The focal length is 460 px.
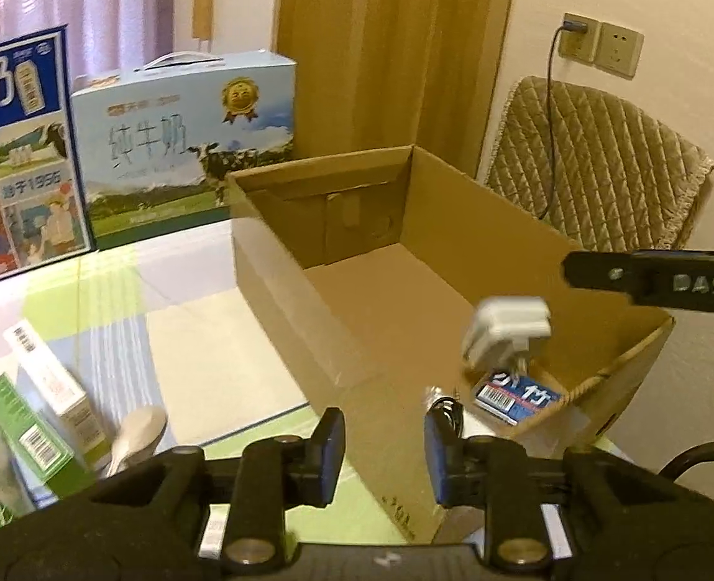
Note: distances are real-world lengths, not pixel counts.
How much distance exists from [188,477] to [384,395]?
6.47 inches

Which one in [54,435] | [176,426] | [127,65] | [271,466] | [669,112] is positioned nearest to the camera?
[271,466]

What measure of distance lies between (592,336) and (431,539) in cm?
21.8

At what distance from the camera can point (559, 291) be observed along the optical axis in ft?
1.222

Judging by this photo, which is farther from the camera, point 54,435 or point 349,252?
point 349,252

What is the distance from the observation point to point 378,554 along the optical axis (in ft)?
0.196

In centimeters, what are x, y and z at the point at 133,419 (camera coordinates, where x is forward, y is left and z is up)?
(31.7, 17.3, -9.6)

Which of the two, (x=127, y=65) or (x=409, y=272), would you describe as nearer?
(x=409, y=272)

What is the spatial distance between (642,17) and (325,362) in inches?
30.24

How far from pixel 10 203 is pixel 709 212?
3.237 ft

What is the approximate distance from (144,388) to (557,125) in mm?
769

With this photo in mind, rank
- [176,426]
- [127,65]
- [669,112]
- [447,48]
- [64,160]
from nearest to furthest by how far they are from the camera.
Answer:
[176,426] → [64,160] → [669,112] → [447,48] → [127,65]

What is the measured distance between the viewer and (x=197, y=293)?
469mm

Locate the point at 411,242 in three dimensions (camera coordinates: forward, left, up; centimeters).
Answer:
(55.1, -6.4, 5.7)

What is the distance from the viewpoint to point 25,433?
0.807ft

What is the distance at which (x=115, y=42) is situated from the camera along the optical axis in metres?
1.077

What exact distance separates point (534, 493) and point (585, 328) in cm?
32.4

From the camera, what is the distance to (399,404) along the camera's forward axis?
0.731 feet

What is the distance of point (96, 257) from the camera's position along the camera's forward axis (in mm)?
505

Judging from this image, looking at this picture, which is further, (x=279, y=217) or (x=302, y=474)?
(x=279, y=217)

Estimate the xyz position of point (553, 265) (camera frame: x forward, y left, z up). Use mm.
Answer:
(371, -167, 22)

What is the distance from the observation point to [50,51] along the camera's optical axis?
0.358 metres

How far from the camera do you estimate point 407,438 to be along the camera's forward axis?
8.85 inches
